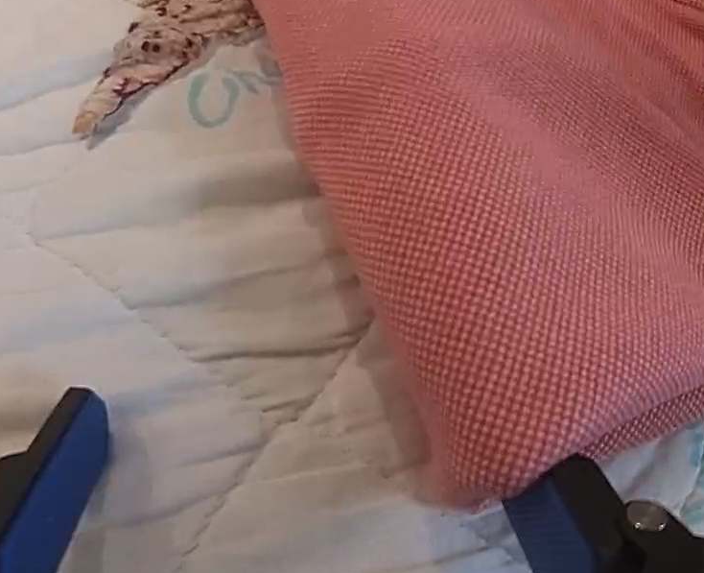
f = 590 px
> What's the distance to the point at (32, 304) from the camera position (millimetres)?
Roughly 127 mm
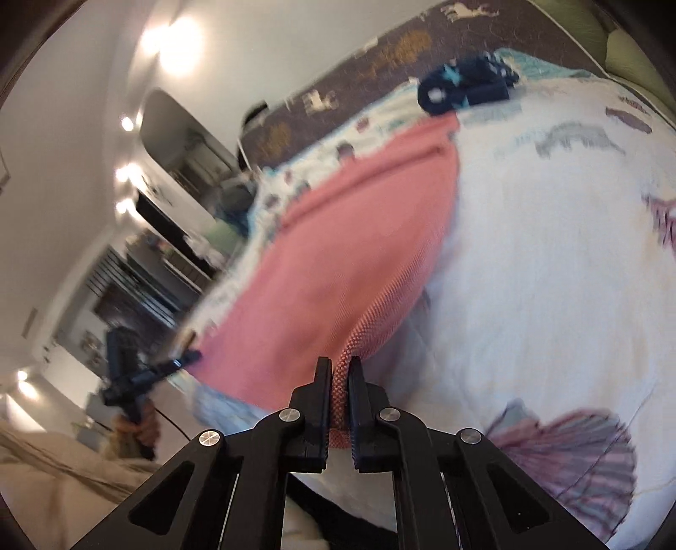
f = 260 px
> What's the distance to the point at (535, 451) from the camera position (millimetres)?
Roughly 73 mm
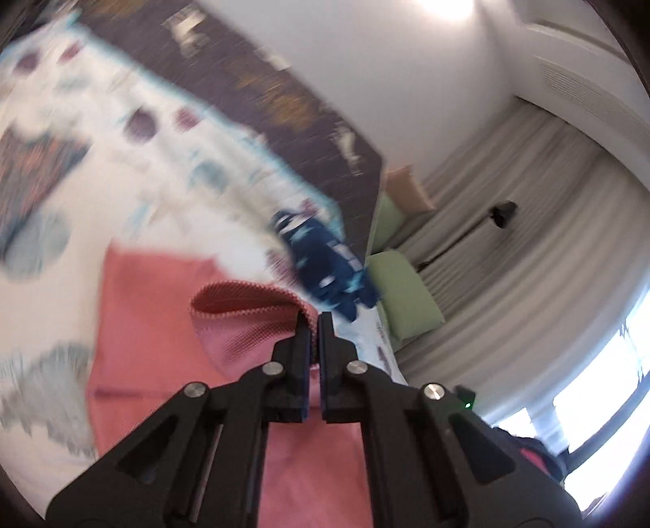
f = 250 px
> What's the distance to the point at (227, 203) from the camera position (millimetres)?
Roughly 654 mm
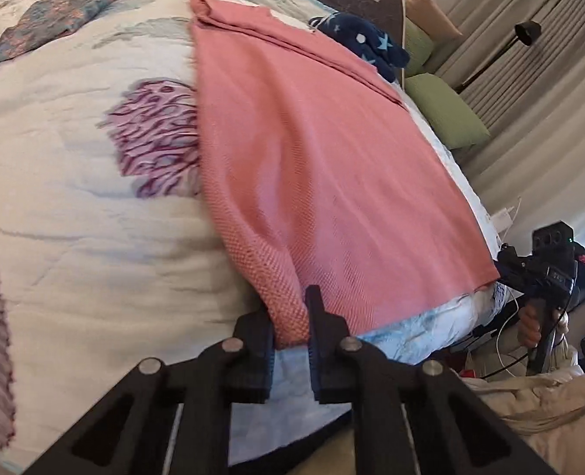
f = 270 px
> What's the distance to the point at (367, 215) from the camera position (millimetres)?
Roughly 181 mm
